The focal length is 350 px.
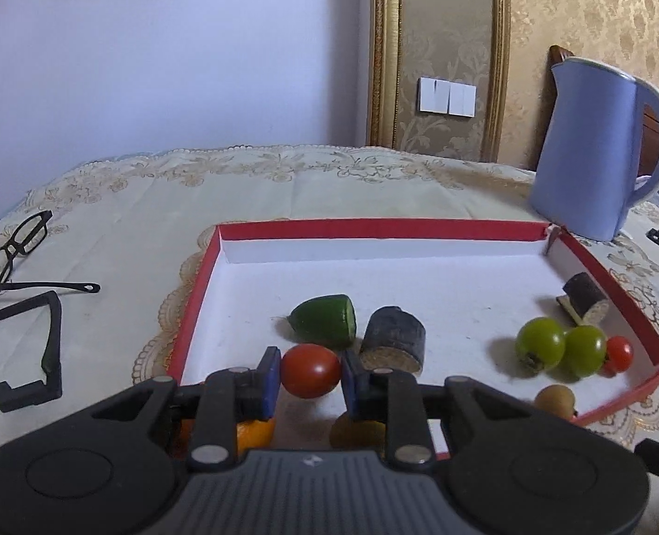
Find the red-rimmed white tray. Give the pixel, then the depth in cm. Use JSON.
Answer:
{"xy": [369, 230], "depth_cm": 27.2}

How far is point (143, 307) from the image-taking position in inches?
8.85

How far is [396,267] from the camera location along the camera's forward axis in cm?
27.2

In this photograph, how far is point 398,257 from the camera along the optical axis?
0.281 metres

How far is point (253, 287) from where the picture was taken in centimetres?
24.6

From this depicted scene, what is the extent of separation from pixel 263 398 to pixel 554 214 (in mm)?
441

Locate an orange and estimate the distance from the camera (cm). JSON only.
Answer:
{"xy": [255, 432], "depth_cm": 12.0}

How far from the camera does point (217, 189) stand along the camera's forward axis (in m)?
0.410

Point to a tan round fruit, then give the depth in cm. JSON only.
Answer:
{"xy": [555, 399], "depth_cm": 14.1}

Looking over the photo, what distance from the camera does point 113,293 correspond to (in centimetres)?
23.5

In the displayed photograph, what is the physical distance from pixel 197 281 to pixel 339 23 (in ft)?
2.674

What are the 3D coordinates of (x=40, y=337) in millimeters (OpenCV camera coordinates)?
(-211, 51, 185)

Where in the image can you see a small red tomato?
(618,353)

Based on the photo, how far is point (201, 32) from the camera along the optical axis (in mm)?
657

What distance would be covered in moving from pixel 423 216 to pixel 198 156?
15.12 inches

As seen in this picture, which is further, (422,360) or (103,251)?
(103,251)

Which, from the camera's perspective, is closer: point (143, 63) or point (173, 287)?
point (173, 287)

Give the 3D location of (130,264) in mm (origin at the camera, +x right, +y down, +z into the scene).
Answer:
(-174, -3, 270)

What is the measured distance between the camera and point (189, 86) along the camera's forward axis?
28.40 inches

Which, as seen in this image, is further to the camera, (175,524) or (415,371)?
(415,371)

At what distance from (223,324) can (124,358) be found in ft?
0.227
